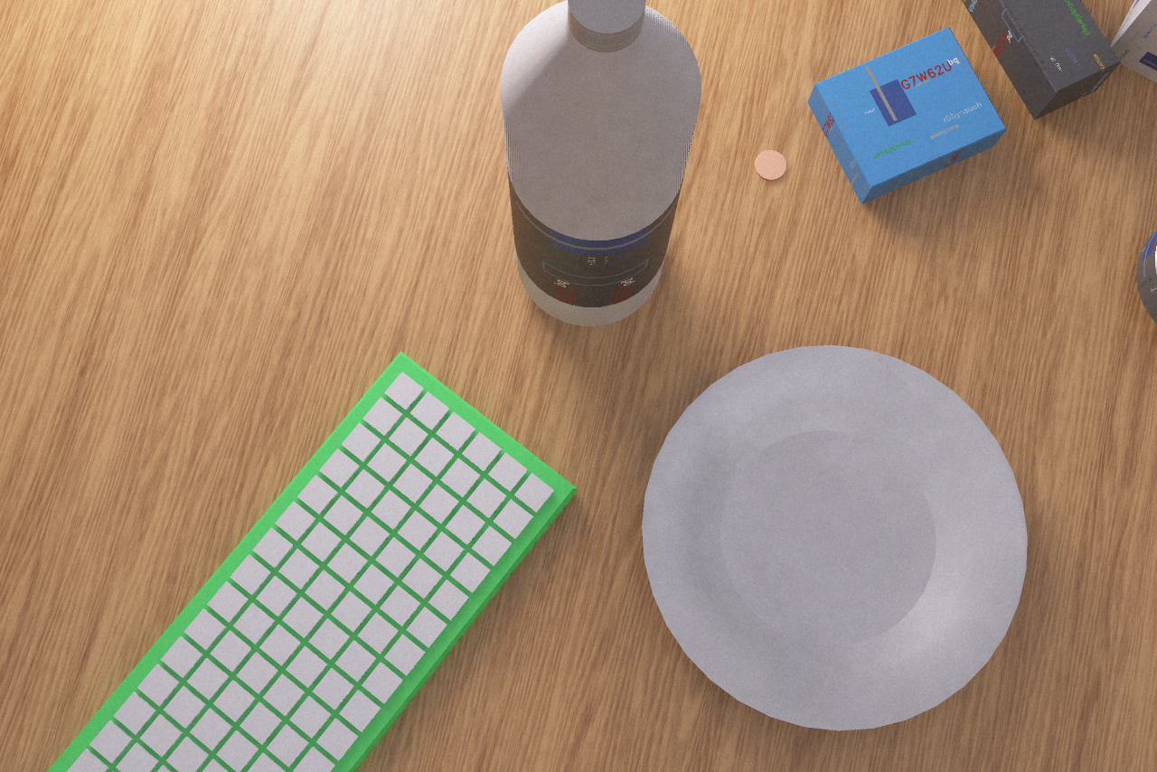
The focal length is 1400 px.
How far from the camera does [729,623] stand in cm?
77.8

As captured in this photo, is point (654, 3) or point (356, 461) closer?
point (356, 461)

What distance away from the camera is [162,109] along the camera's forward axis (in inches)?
33.57

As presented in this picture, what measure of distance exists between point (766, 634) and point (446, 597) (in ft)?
0.589

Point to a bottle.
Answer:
[597, 153]

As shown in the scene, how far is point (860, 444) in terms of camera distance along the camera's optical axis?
0.808 metres

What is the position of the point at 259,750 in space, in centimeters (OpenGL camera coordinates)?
(-17.2, -19.7, -75.5)

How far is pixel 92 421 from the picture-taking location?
809 mm

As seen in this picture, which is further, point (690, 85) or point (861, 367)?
point (861, 367)

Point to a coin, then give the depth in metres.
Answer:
[770,165], 0.848 metres

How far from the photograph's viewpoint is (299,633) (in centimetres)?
76.6

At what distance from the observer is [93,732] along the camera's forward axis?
756 millimetres

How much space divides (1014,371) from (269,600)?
0.449 m

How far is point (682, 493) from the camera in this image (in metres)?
0.789

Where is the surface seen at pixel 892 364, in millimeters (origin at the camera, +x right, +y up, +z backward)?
(180, 12, -799)

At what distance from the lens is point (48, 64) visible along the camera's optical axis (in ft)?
2.817

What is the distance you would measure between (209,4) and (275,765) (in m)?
0.462

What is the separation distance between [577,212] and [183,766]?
1.215 feet

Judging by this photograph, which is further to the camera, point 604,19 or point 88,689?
point 88,689
